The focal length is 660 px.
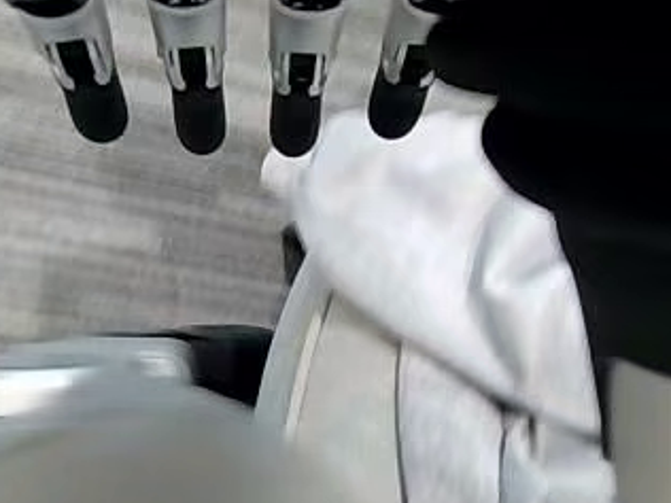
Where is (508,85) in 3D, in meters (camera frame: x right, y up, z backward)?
(0.016, 0.015, -0.063)

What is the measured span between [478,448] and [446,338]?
5.2 centimetres

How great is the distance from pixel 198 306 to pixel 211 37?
1.829 feet

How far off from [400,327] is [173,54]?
0.21m

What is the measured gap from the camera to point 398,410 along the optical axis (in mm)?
322

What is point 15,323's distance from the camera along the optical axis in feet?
2.01

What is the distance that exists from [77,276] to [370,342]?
0.41 m

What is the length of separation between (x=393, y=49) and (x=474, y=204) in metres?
0.20

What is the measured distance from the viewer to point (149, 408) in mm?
240

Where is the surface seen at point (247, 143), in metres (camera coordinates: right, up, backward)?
(-0.100, 0.121, -0.751)

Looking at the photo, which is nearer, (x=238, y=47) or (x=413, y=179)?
(x=413, y=179)

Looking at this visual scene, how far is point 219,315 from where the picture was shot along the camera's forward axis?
2.281 ft

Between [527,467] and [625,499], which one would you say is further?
[527,467]

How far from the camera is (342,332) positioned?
34.7cm

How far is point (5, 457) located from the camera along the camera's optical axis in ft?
0.66

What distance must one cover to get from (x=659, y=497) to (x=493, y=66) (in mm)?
51

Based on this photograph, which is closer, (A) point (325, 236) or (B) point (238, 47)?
(A) point (325, 236)

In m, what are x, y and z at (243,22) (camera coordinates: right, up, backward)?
(-0.108, 0.263, -0.778)

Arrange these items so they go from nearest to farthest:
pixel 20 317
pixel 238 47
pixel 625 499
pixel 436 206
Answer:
pixel 625 499 → pixel 436 206 → pixel 20 317 → pixel 238 47

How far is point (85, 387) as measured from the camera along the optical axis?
9.41 inches

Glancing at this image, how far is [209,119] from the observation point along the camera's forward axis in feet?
0.60

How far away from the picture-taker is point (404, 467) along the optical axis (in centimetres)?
30.3

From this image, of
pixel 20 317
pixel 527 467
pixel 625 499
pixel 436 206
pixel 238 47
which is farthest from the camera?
pixel 238 47
